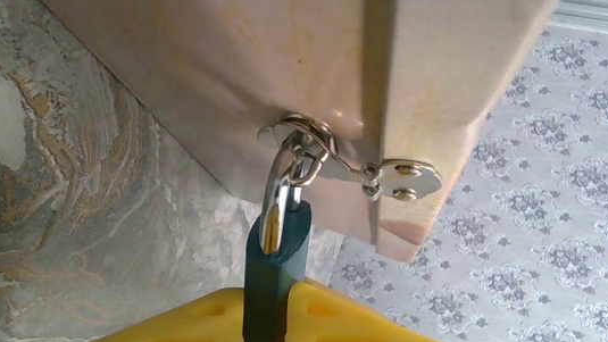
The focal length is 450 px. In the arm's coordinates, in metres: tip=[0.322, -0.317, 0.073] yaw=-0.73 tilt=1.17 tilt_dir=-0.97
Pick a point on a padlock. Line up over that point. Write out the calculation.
Padlock: at (273, 264)
Spot straight below the gripper: (55, 229)
Gap right in the picture: about 0.000 m
Gap up in the picture: about 0.018 m (as if seen from straight overhead; perspective puts the point's pixel below the landing spot)
Picture right, in the arm's axes = (cos(yaw), sin(yaw)) = (cos(-0.73), sin(-0.73)) = (0.745, -0.667)
Picture up, in the arm's axes = (-sin(yaw), cos(yaw)) = (0.667, 0.745)
Move = gap right * picture right + gap up * picture up = 0.000 * (0.745, -0.667) + 0.018 * (0.667, 0.745) = (0.012, 0.013) m
Goal = tip + move = (0.322, -0.317) + (0.012, 0.013) = (0.334, -0.304) m
Length of the move = sqrt(0.012^2 + 0.013^2) = 0.018 m
Lined up before the move (within 0.02 m)? 0.018 < 0.02, so yes
